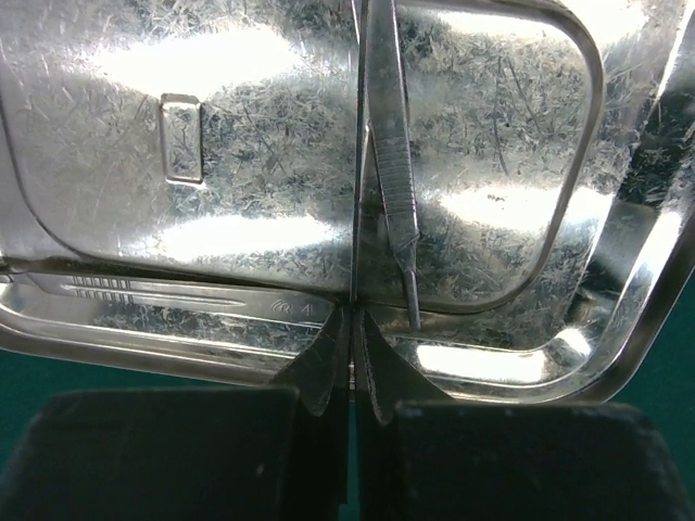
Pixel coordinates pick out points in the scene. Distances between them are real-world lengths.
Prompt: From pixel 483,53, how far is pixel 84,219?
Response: ~5.2 inches.

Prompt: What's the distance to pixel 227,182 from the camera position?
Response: ~5.2 inches.

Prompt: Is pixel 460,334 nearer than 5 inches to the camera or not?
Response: Nope.

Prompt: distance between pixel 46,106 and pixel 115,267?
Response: ~2.1 inches.

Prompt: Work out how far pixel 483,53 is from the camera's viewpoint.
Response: ~4.4 inches.

